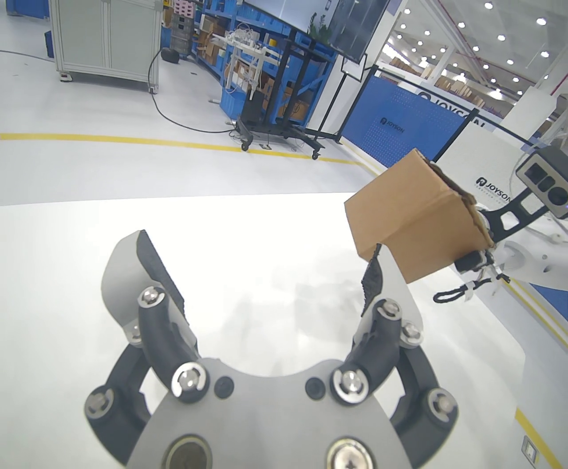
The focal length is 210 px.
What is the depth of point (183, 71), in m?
3.595
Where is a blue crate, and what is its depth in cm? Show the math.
Pixel: (231, 101)
Endpoints: (229, 117), (234, 89)
Apparent span = sqrt((234 - 229)^2 + (117 - 89)^2) = 28 px
Physical span: about 36.4 cm
Depth = focal length * physical span / apparent span = 210 * 36.4 / 28 = 273.0 cm
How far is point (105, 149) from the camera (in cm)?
137.9
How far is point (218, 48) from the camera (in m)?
3.744
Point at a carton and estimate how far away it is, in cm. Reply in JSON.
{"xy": [413, 210], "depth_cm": 18.3}
